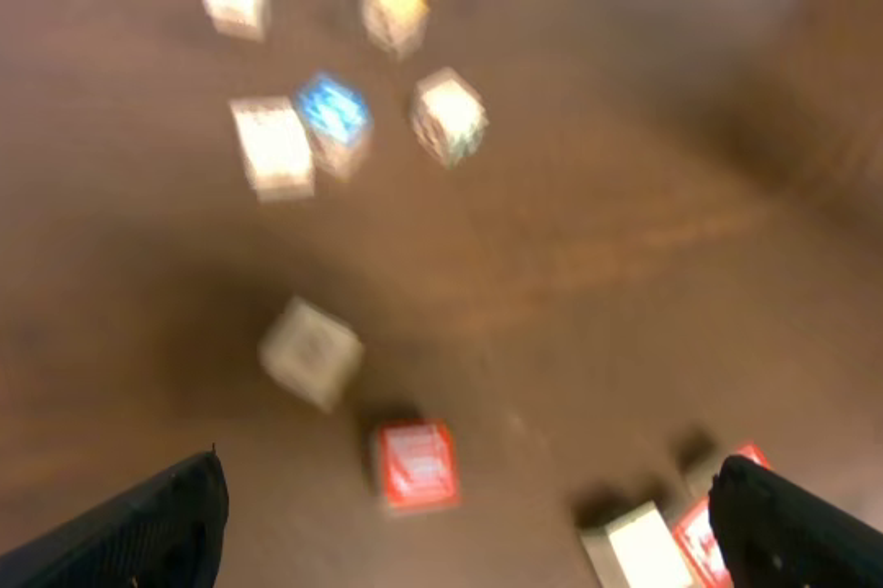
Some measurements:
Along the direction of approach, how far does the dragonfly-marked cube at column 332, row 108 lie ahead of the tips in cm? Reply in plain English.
About 23.7 centimetres along the axis.
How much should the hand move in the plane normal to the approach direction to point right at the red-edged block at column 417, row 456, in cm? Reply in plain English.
The in-plane displacement from the gripper axis to the red-edged block at column 417, row 456 amounts to 2.2 centimetres to the left and 9.0 centimetres down.
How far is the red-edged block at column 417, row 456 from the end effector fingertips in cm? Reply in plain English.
approx 13.9 centimetres
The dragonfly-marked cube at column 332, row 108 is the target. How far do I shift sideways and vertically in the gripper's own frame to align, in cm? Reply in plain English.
Move the gripper 7.5 centimetres to the left and 3.6 centimetres up.
